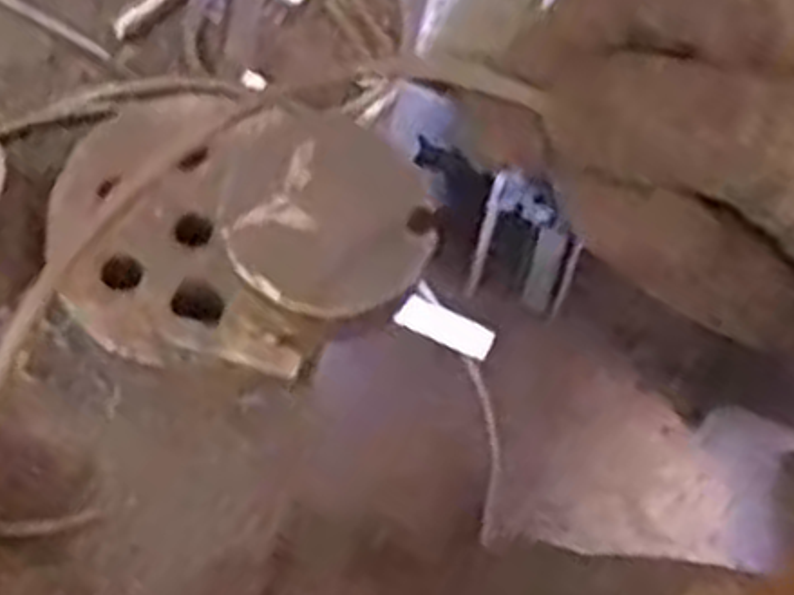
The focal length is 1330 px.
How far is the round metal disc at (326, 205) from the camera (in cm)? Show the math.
Endpoints: (216, 215), (434, 215)
Physical span ≈ 7.5 cm
Span in the image = 434 - 216 = 218 px
Distance = focal length × physical span / span in the image = 1330 × 7.5 / 218 = 45.8 cm
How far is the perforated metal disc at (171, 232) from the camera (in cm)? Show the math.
Endpoints: (175, 95), (175, 370)
Physical span ≈ 10.1 cm
Span in the image = 370 - 95 = 275 px
Distance = focal length × physical span / span in the image = 1330 × 10.1 / 275 = 48.8 cm
